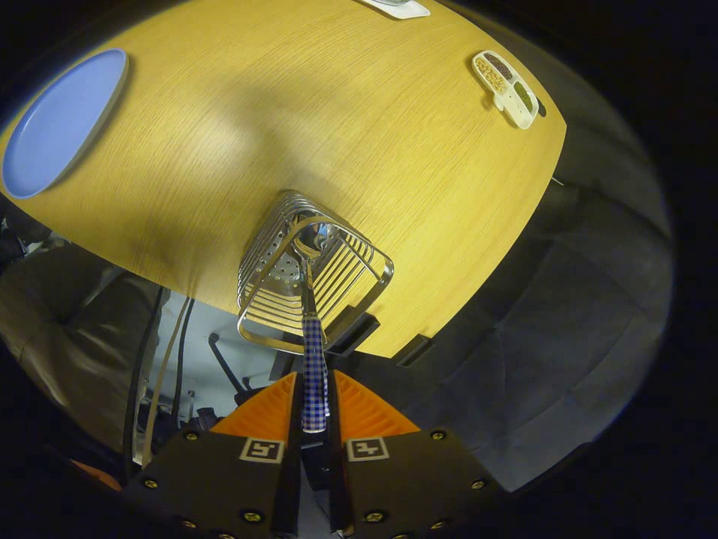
Measured from the camera, the spot at pixel <247, 148> is 16.6 cm away.
The distance from the camera to the spot at pixel <398, 249> is 28.7 cm.
The camera sees the spot at pixel <248, 145> at a depth of 16.5 cm.
Comparing the spot at pixel <413, 256> with the spot at pixel <127, 183>, the nearer to the camera is the spot at pixel <127, 183>.
The real-world distance between the spot at pixel <127, 183> and the spot at pixel <247, 148> is approximately 11.7 cm.
The spot at pixel <503, 328> has a depth from the camera of 59.0 cm.
Taking depth into account, the spot at pixel <503, 328> and the spot at pixel <413, 256> are 49.4 cm apart.
The range from the camera to the spot at pixel <416, 254> is 30.4 cm.
